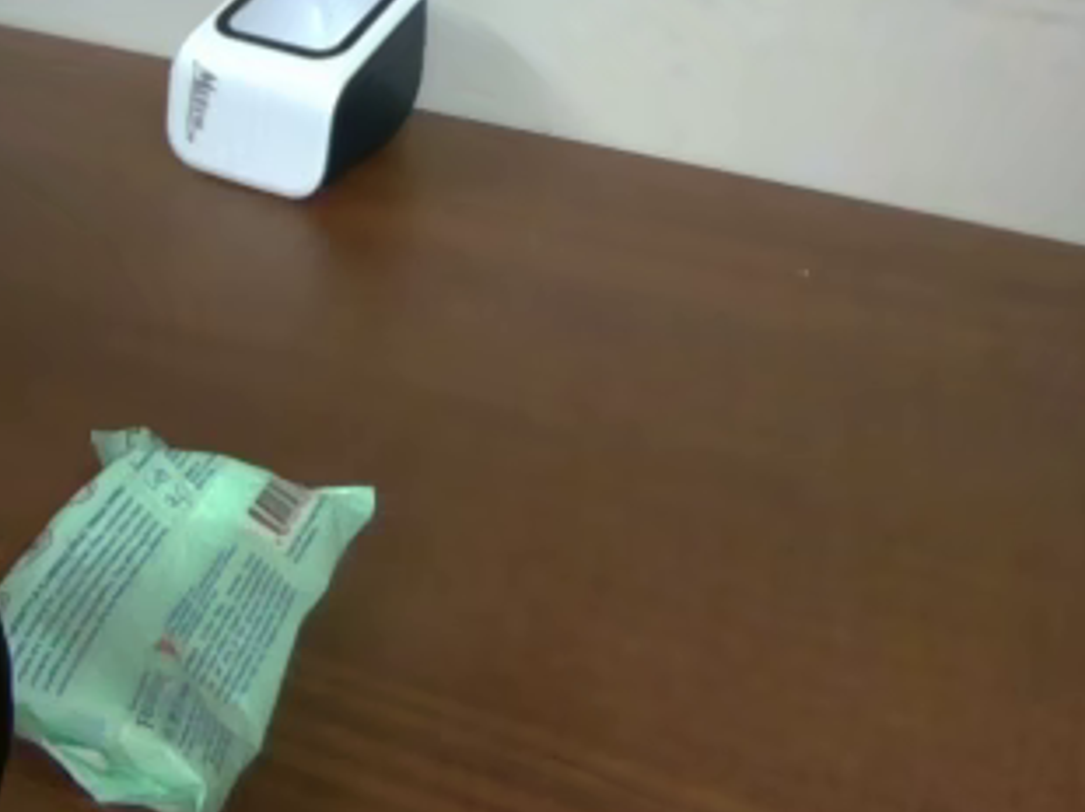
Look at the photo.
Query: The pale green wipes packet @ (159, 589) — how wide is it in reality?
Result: I'd say 65 millimeters.
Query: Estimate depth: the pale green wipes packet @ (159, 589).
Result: Roughly 271 millimeters.
